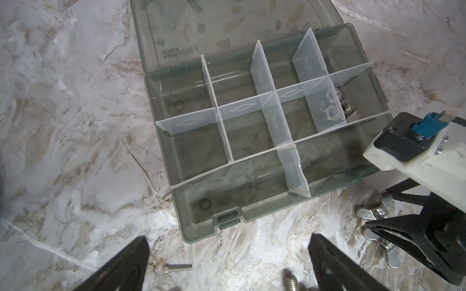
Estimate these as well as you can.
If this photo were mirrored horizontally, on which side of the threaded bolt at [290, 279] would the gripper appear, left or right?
right
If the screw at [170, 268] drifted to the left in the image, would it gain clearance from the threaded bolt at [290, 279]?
yes
